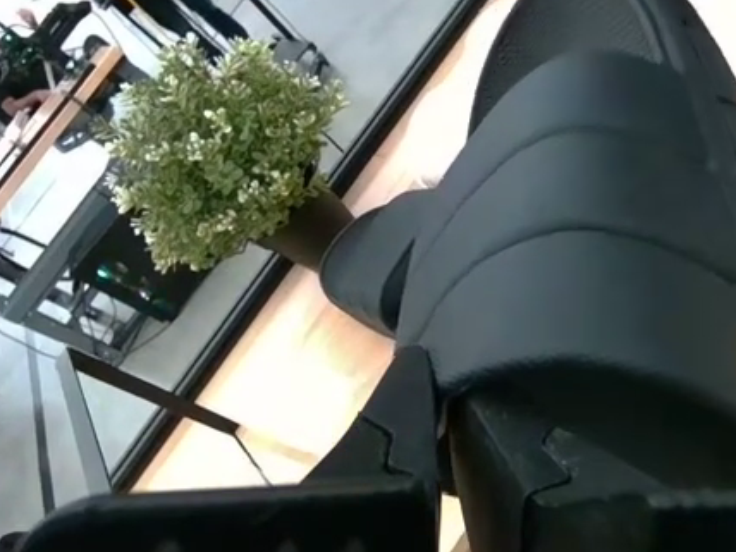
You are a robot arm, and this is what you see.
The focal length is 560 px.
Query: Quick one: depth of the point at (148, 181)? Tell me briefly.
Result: From the lens, the point at (148, 181) is about 39.6 centimetres away.
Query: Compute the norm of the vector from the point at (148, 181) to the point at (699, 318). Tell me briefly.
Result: The distance from the point at (148, 181) to the point at (699, 318) is 38.2 centimetres.
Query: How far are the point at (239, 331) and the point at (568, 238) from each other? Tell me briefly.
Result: The point at (239, 331) and the point at (568, 238) are 49.0 centimetres apart.
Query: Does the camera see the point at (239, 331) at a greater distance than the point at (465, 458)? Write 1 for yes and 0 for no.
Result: 1
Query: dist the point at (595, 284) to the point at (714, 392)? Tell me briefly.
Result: The 3D distance between the point at (595, 284) and the point at (714, 392) comes to 2.2 centimetres.
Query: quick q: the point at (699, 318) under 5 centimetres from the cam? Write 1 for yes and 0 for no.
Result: 0
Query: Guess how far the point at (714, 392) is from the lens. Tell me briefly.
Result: The distance from the camera to the point at (714, 392) is 7.6 centimetres.
